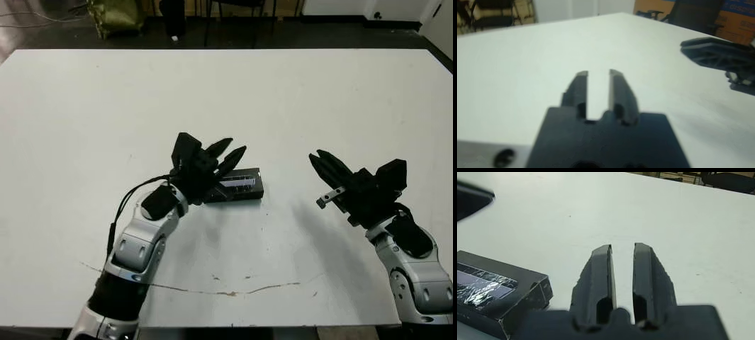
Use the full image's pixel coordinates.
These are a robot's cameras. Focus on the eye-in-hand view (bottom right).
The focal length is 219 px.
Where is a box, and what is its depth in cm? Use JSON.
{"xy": [493, 309], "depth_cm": 16.7}
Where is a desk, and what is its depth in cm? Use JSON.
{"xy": [626, 210], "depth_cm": 42.9}
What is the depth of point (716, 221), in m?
0.41
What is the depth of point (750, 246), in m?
0.33
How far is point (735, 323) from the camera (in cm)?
20.6
